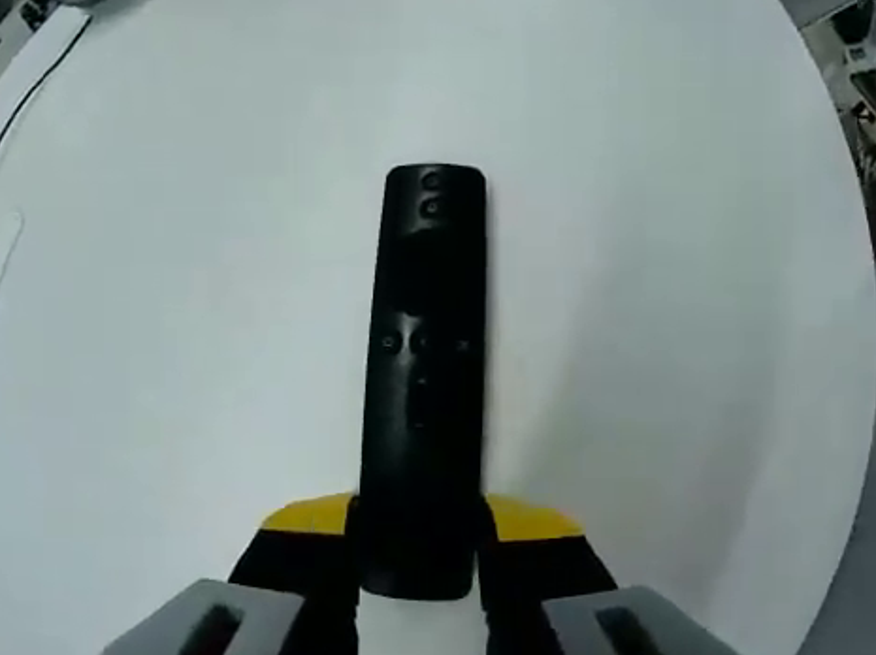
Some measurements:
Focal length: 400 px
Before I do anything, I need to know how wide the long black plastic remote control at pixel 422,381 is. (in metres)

Approximately 0.036 meters.

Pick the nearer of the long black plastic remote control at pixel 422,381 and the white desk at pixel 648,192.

The long black plastic remote control, by the look of it.

